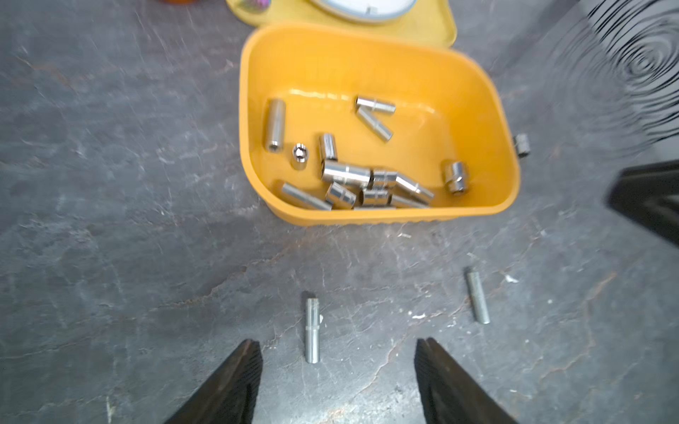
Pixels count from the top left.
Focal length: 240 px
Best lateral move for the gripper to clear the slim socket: right.
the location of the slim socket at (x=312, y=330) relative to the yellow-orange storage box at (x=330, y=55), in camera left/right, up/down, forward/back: 0.014 m left, 0.230 m down and 0.034 m back
